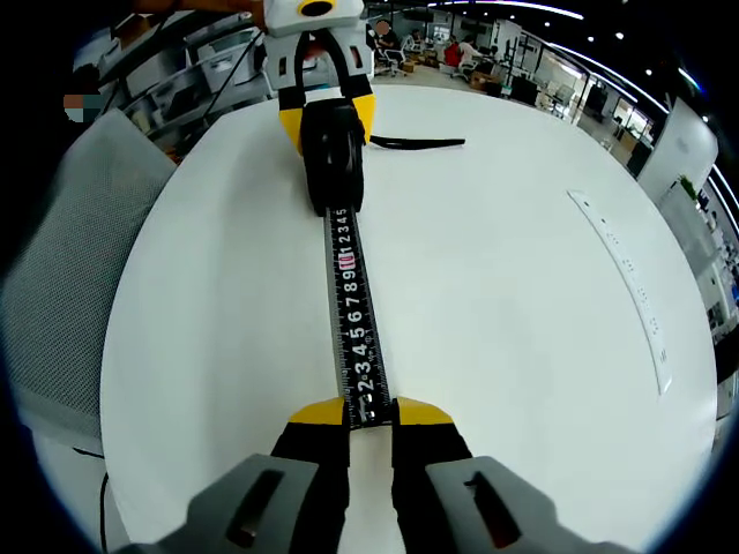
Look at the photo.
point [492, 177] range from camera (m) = 0.23
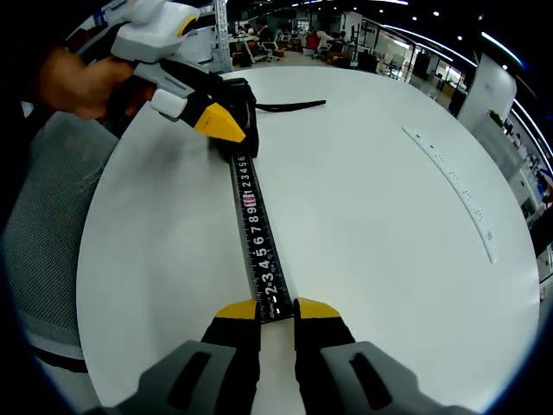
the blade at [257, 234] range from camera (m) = 0.14
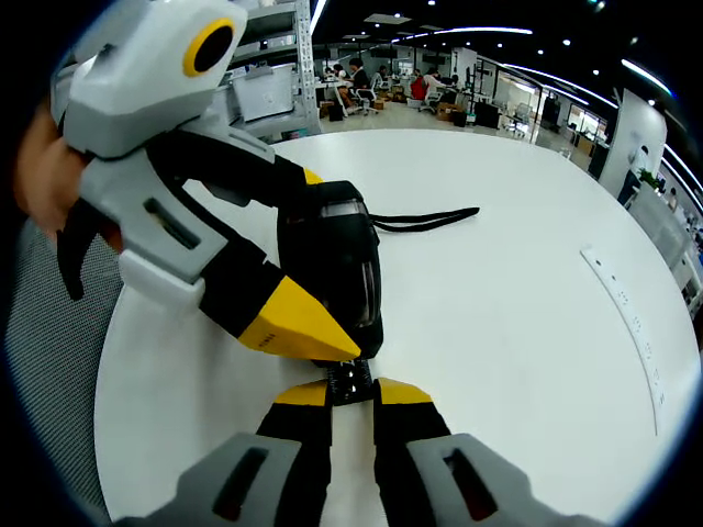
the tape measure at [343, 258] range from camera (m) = 0.09
